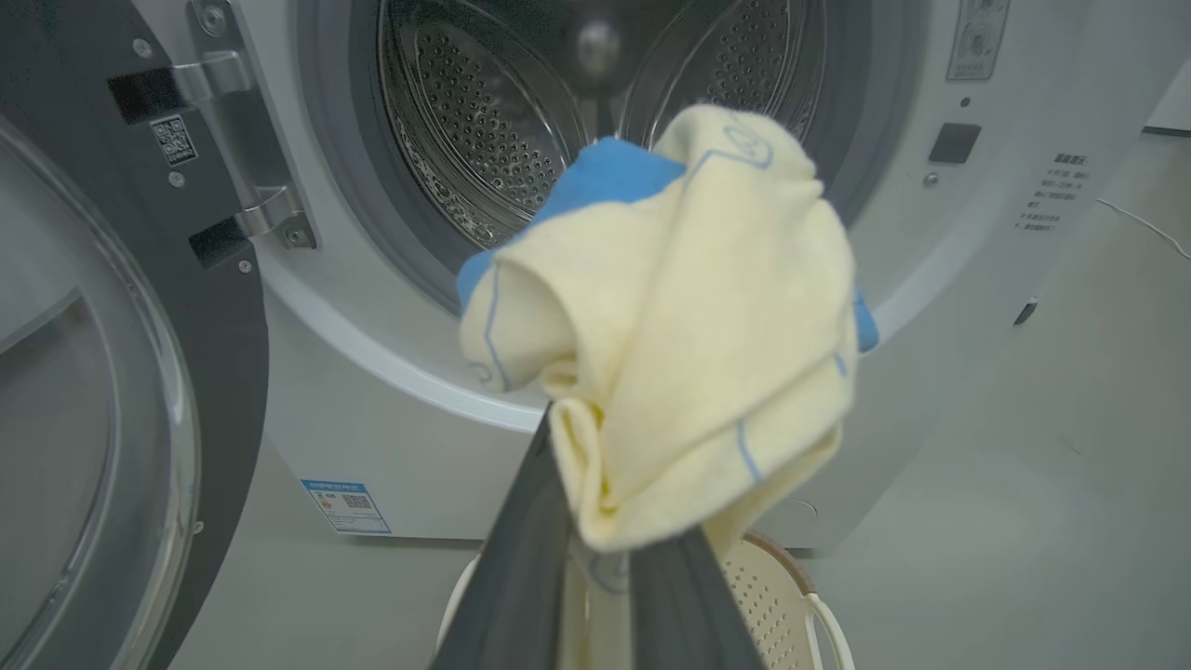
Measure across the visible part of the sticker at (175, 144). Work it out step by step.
True span ≈ 2.0 cm
Opposite edges: (164, 118), (183, 162)
Span in pixels = √((183 − 164)² + (162 − 118)²) = 48 px
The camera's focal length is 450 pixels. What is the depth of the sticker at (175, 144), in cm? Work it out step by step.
Distance from the camera = focal length × true span ÷ span in pixels = 450 × 2.0 ÷ 48 = 18.8 cm
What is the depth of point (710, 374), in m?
0.069
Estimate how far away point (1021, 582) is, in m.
0.511
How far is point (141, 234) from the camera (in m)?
0.199
